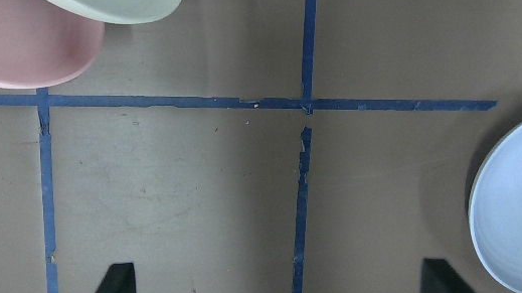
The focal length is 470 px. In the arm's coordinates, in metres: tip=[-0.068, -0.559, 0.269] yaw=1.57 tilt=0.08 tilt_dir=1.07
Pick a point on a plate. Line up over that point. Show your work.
Plate: pixel (507, 210)
Going straight down, the gripper lands at: (231, 121)
Gap right in the picture ~ 0.277 m
Gap up in the picture ~ -0.103 m
Picture right, in the arm's axes = (cos(yaw), sin(yaw)) = (cos(1.57), sin(1.57)) = (0.001, 1.000)
Picture up, in the arm's axes = (-sin(yaw), cos(yaw)) = (-1.000, 0.001)
Move = gap right * picture right + gap up * picture up = 0.277 * (0.001, 1.000) + (-0.103) * (-1.000, 0.001) = (0.103, 0.277) m
Target = tip + move = (-0.068, -0.559) + (0.103, 0.277) = (0.035, -0.282) m
Distance to move = sqrt(0.103**2 + 0.277**2) = 0.296 m
Lined up before the move (within 0.02 m)? 0.296 >= 0.02, so no
